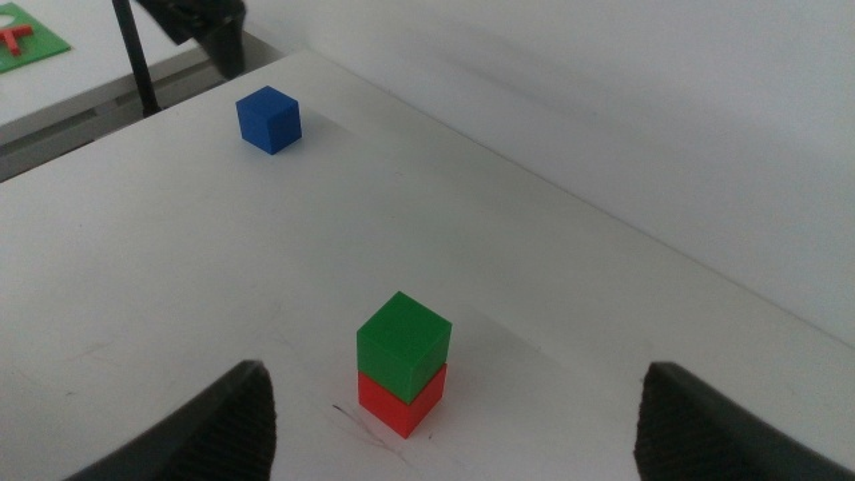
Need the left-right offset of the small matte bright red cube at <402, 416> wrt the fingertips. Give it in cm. 2.4 centimeters left.
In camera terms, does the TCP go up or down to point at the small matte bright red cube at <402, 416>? Down.
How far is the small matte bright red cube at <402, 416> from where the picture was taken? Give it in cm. 46.2 centimeters.
